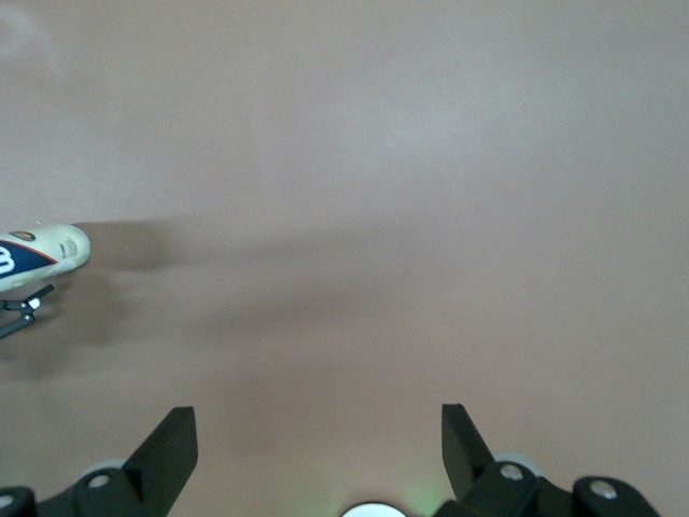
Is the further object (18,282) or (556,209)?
(556,209)

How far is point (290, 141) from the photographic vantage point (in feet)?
2.056

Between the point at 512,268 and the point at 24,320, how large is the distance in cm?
77.7

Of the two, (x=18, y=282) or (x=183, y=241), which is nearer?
(x=18, y=282)

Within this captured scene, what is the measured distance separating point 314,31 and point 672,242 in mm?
620

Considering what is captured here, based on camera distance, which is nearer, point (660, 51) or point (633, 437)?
point (660, 51)

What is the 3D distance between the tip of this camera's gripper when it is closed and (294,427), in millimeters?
609

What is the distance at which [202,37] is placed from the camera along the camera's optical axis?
60.3cm

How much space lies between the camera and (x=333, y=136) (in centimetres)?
62.2

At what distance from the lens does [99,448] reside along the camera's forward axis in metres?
0.750

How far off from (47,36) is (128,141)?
0.608 feet

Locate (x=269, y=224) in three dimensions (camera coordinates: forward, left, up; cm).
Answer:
(65.3, 12.1, 5.6)

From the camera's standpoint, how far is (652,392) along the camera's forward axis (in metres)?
0.676

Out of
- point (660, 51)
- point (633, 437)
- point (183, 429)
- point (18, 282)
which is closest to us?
point (183, 429)

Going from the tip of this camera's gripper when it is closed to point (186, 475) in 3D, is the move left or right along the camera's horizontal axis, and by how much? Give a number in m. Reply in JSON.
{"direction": "left", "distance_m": 0.044}

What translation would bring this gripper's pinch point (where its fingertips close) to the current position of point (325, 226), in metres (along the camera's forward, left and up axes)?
(0.486, 0.022, 0.112)

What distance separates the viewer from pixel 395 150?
0.622 meters

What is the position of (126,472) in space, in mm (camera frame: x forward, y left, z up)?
(113, 60, -58)

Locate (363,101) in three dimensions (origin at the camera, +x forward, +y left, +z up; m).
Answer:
(0.610, -0.024, 0.232)

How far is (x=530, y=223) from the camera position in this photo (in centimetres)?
63.3

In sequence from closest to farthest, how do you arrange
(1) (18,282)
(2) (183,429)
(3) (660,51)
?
(2) (183,429), (1) (18,282), (3) (660,51)

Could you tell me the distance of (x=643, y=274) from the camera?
639 millimetres

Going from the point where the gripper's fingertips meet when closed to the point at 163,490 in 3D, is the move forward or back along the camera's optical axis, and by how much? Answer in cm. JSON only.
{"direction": "back", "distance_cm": 4.0}

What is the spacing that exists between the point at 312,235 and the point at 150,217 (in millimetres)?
262

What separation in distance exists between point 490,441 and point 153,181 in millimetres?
701

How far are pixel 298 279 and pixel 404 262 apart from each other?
6.68 inches

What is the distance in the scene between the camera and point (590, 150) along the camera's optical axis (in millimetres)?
607
